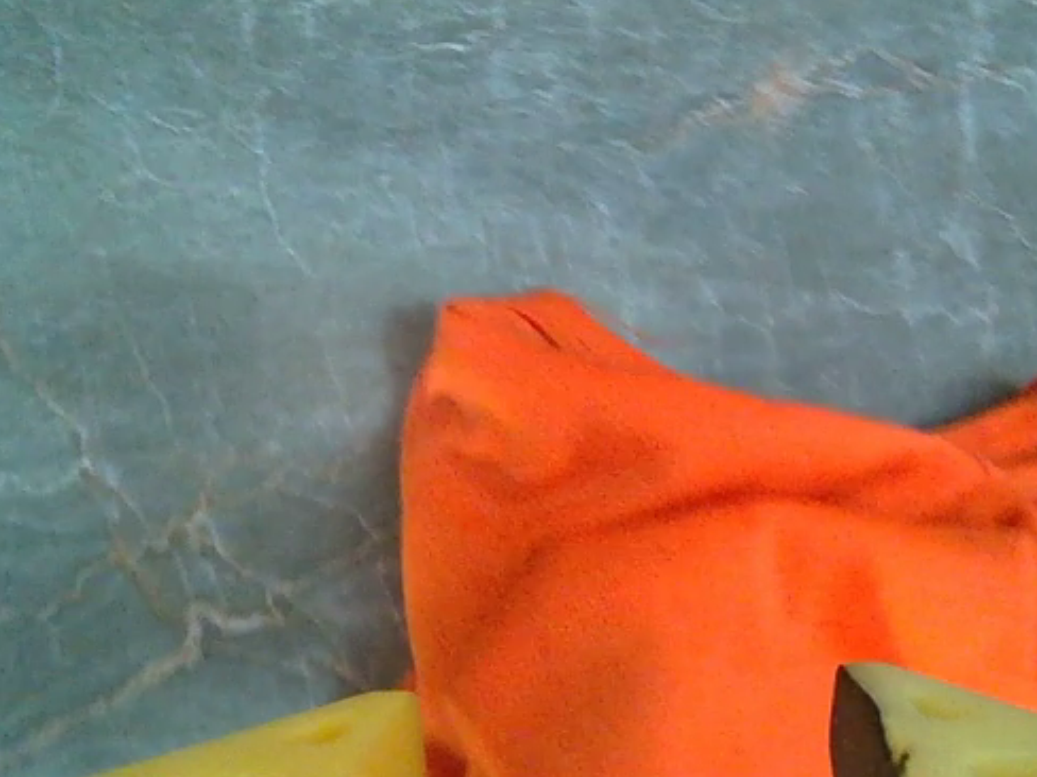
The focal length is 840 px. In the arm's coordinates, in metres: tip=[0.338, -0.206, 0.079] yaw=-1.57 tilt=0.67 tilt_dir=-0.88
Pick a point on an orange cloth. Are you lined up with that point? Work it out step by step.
Orange cloth: at (651, 557)
Going straight down, the gripper lands at: (517, 637)
Gap right in the picture ≈ 0.020 m
Gap up in the picture ≈ 0.010 m
Picture right, in the arm's axes = (cos(yaw), sin(yaw)) = (cos(-1.57), sin(-1.57)) = (0.001, -1.000)
Picture up, in the arm's axes = (-sin(yaw), cos(yaw)) = (1.000, 0.001)
Move = gap right · picture right + gap up · picture up = 0.020 · (0.001, -1.000) + 0.010 · (1.000, 0.001) = (0.010, -0.020) m
Goal = tip + move = (0.338, -0.206) + (0.010, -0.020) = (0.348, -0.226) m
Distance to move = √(0.010² + (-0.020)²) = 0.022 m
Lined up (within 0.02 m)? 0.022 ≥ 0.02, so no
